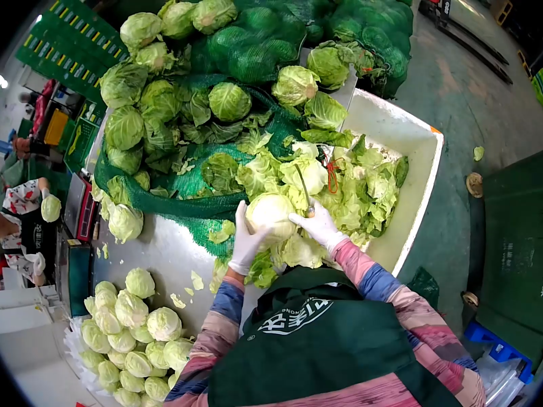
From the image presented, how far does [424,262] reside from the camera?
3.753 feet

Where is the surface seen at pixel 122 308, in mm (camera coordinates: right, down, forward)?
(-485, 332, 476)

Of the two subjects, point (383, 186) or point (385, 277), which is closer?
point (385, 277)

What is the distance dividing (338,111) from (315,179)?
24.4 centimetres

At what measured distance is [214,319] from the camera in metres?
0.35

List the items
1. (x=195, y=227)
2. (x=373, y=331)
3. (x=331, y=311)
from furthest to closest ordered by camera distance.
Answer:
(x=195, y=227) → (x=331, y=311) → (x=373, y=331)

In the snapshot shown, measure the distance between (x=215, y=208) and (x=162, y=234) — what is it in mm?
294

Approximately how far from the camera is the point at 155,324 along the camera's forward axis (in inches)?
20.21

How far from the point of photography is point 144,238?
70.2 centimetres

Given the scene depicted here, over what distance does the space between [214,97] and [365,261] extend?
59.6 centimetres

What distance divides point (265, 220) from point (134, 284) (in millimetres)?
526

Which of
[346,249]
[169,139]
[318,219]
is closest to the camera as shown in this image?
[346,249]

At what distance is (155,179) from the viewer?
2.369 ft

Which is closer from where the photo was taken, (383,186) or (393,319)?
(393,319)

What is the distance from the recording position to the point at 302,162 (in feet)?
1.90

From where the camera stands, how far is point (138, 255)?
699mm

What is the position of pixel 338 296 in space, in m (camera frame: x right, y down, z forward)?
(0.134, 0.188, 0.377)

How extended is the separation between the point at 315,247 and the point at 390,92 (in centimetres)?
96.4

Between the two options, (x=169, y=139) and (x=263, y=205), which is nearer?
(x=263, y=205)

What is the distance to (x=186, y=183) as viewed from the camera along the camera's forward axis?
0.68m

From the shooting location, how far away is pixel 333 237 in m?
0.43

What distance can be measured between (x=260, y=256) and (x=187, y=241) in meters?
0.26

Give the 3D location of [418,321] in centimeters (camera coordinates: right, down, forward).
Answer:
(21.8, 17.8, 21.6)
